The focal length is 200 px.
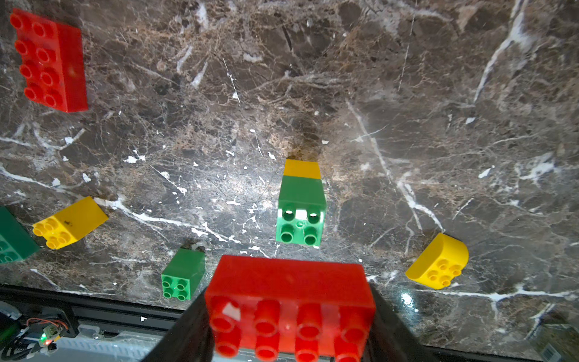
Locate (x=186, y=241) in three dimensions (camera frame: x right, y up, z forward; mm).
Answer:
(-125, -71, 249)

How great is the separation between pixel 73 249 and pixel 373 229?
380mm

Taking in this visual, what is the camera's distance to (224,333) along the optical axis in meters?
0.079

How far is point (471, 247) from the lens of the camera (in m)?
0.228

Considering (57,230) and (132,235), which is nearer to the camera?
(57,230)

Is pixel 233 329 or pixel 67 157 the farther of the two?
pixel 67 157

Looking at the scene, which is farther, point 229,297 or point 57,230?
point 57,230

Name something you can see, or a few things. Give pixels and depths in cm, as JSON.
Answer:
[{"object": "held red brick", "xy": [290, 301], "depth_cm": 7.4}]

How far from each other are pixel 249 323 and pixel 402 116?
18.4 centimetres

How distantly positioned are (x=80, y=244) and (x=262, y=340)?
0.318m

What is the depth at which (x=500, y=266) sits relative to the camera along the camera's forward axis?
23.5 centimetres

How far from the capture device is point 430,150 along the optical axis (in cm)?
18.8

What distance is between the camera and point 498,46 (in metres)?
0.155

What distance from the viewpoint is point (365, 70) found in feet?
0.547

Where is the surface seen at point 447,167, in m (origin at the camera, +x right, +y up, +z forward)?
(0.152, 0.011, 0.194)

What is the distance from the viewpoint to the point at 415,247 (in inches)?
9.16

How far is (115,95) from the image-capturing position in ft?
0.612

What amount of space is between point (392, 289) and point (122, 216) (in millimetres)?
344
